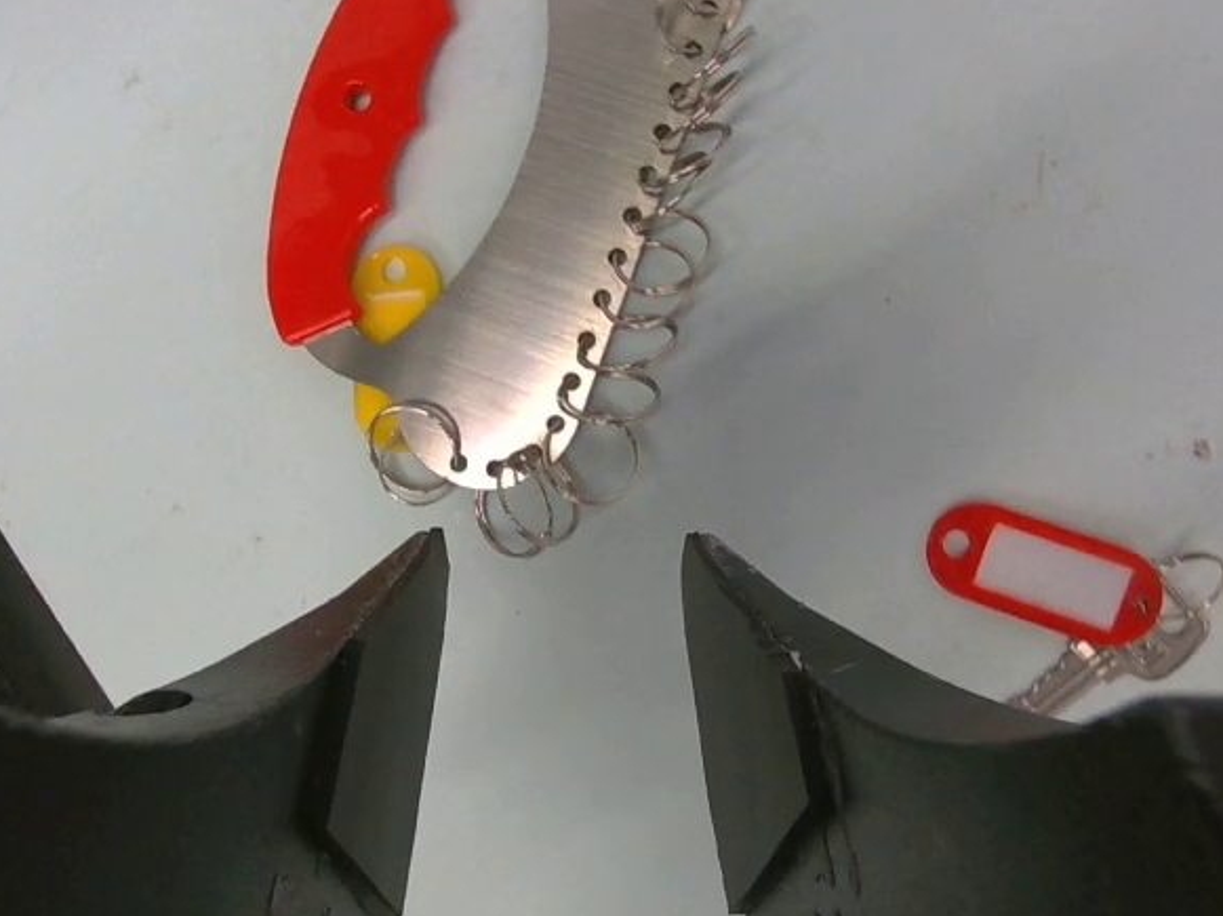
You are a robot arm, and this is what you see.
Which direction should the red-tagged key at (1034, 569) be nudged, left or right, to bring it sideways toward the yellow-tagged key at (398, 283) in the picture?
1: left
2: right
1: left

If a laser dot intended for the yellow-tagged key at (398, 283) fell on the red-tagged key at (1034, 569), would the dot be off to the right or left of where it should be?
1: right
2: left
1: right

